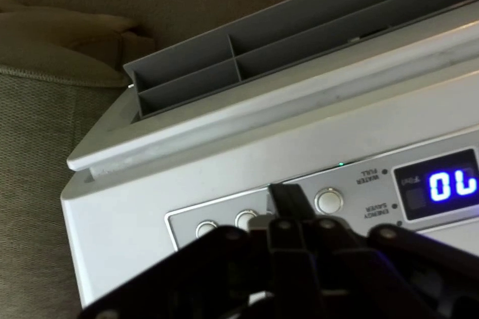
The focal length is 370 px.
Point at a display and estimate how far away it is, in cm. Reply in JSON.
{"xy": [439, 182], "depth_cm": 20.0}
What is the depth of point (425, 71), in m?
0.202
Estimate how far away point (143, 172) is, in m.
0.238
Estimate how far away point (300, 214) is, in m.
0.138
